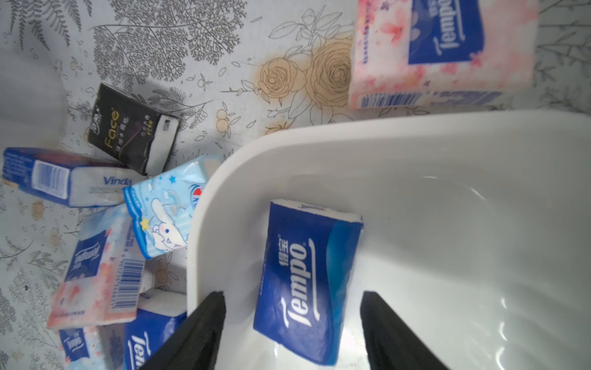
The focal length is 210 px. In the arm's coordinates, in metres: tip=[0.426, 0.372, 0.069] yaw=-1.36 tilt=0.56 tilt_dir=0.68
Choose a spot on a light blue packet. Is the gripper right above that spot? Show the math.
Light blue packet: at (161, 199)
Where the gripper would land: (300, 290)
Error right in the picture ≈ -0.095 m
Error up in the picture ≈ 0.042 m
Picture right, in the arm's axes = (cos(yaw), sin(yaw)) = (cos(-1.36), sin(-1.36)) = (0.209, -0.978)
Picture up, in the arm's axes = (-sin(yaw), cos(yaw)) = (0.978, 0.209)
Move = error right × picture right + error up × picture up = -0.095 × (0.209, -0.978) + 0.042 × (0.978, 0.209) = (0.021, 0.102) m
Goal = tip + move = (0.426, 0.372) + (0.021, 0.102) = (0.447, 0.474) m
Distance to move = √(0.021² + 0.102²) = 0.104 m
Lined up (within 0.02 m)? 0.104 ≥ 0.02, so no
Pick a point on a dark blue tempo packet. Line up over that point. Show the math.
Dark blue tempo packet: at (312, 235)
Where the gripper would land: (300, 290)
Error right in the picture ≈ 0.007 m
Error up in the picture ≈ 0.027 m
Picture right, in the arm's axes = (cos(yaw), sin(yaw)) = (cos(-1.36), sin(-1.36)) = (0.209, -0.978)
Picture up, in the arm's axes = (-sin(yaw), cos(yaw)) = (0.978, 0.209)
Move = error right × picture right + error up × picture up = 0.007 × (0.209, -0.978) + 0.027 × (0.978, 0.209) = (0.028, -0.001) m
Goal = tip + move = (0.426, 0.372) + (0.028, -0.001) = (0.454, 0.371) m
Distance to move = √(0.028² + (-0.001)²) = 0.028 m
Lined up already (within 0.02 m)? 0.028 ≥ 0.02, so no
